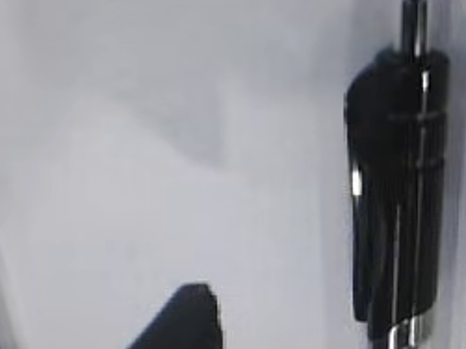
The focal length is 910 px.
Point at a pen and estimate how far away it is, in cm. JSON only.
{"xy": [394, 106], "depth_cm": 13.6}
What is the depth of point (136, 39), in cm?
14.9
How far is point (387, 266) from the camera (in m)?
0.146
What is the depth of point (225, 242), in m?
0.161
